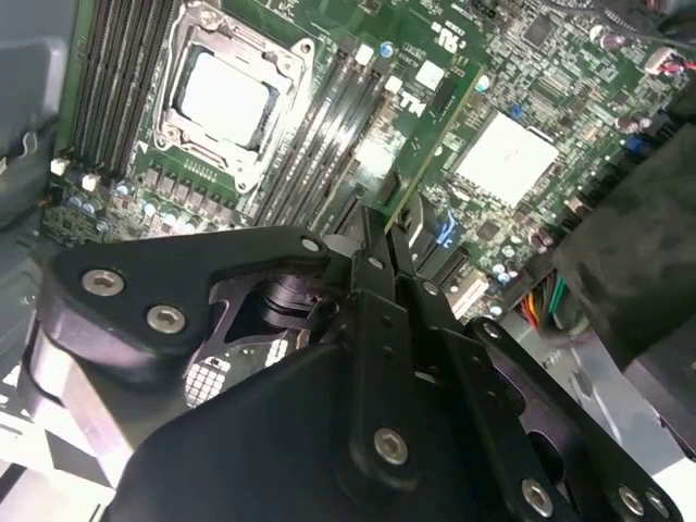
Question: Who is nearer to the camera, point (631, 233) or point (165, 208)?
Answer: point (631, 233)

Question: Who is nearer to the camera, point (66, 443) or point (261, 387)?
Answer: point (261, 387)

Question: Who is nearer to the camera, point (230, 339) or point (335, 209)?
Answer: point (230, 339)

